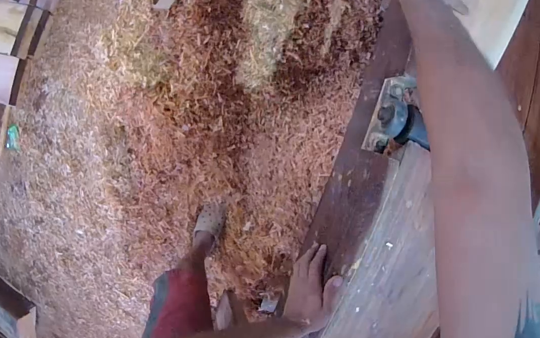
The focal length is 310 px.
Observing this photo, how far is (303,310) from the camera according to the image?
505 millimetres

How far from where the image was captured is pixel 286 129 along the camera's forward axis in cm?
94.8

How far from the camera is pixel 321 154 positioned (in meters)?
0.854

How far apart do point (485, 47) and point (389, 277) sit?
1.460ft

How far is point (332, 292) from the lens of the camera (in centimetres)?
51.1

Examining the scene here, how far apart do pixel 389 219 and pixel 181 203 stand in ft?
2.851

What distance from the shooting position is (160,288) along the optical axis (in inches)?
30.33

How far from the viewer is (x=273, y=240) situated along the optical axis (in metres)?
1.067

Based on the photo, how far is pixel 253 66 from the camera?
2.724 ft

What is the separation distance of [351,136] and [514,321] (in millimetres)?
496

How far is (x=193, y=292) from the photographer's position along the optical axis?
76.5 centimetres

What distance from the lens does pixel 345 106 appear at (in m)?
0.887

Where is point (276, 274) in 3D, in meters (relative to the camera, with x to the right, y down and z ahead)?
(0.021, 0.369, 1.049)

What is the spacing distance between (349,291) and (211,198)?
71.0 centimetres

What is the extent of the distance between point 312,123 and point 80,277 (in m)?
1.278

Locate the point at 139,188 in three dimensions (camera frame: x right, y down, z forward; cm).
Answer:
(-49.7, 7.8, 110.9)

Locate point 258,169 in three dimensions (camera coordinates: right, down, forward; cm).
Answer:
(-4.1, 0.3, 106.4)
